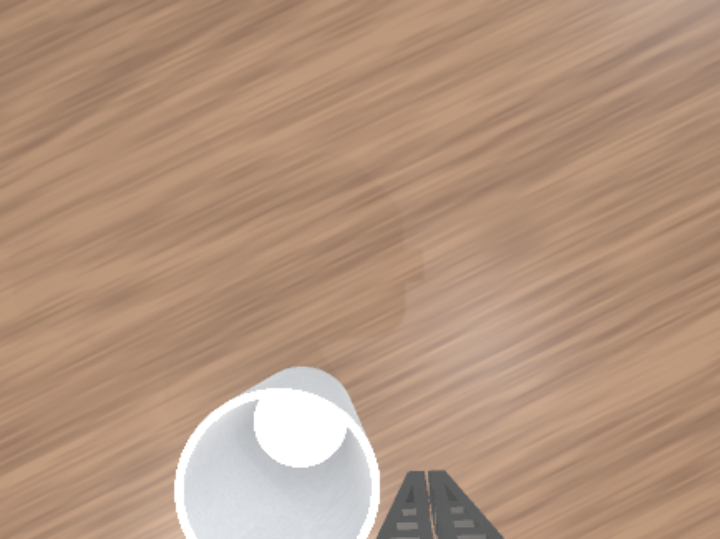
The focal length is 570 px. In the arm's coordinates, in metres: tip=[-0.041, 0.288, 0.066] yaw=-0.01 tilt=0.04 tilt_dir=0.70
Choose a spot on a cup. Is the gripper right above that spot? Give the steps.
Cup: at (279, 465)
Spot straight below the gripper: (401, 379)
Gap right in the image ≈ -0.062 m
Gap up in the image ≈ -0.038 m
Image right, in the arm's axes = (cos(yaw), sin(yaw)) = (cos(-0.01), sin(-0.01)) = (1.000, -0.010)
Image up, in the arm's axes = (-sin(yaw), cos(yaw)) = (0.010, 1.000)
Move = gap right · image right + gap up · image up = -0.062 · (1.000, -0.010) + (-0.038) · (0.010, 1.000) = (-0.062, -0.037) m
Target = tip + move = (-0.041, 0.288) + (-0.062, -0.037) = (-0.103, 0.251) m
Length of the move = √((-0.062)² + (-0.037)²) = 0.072 m
Lined up (within 0.02 m)? 0.072 ≥ 0.02, so no
